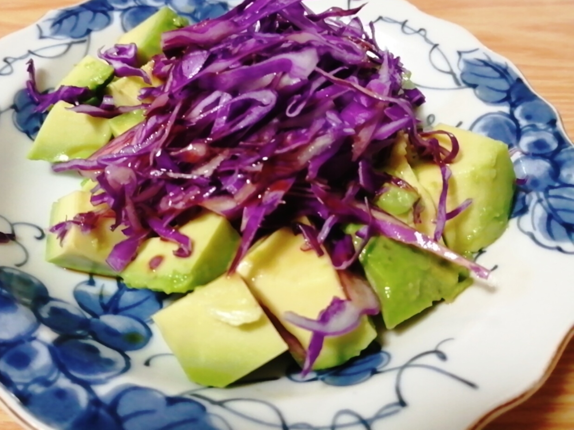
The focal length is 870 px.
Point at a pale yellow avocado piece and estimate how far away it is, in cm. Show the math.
Position in the image: (300, 292)
Edge pixels: (259, 244), (354, 355)
Size in the image = √((354 − 259)² + (355 − 244)²) = 146 px
Physical size ≈ 3.7 cm
Depth = focal length × physical size ÷ size in the image = 870 × 3.7 ÷ 146 = 22.0 cm
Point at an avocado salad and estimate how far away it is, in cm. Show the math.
Position in the image: (267, 183)
Edge pixels: (44, 126), (493, 239)
Size in the image = √((493 − 44)² + (239 − 126)²) = 463 px
Physical size ≈ 12.6 cm
Depth = focal length × physical size ÷ size in the image = 870 × 12.6 ÷ 463 = 23.7 cm
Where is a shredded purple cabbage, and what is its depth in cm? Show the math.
Position in the image: (266, 129)
Edge pixels: (56, 165), (422, 102)
Size in the image = √((422 − 56)² + (165 − 102)²) = 371 px
Physical size ≈ 10.2 cm
Depth = focal length × physical size ÷ size in the image = 870 × 10.2 ÷ 371 = 23.9 cm
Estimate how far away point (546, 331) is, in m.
0.208
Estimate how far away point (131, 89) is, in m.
0.271
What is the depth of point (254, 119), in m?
0.235
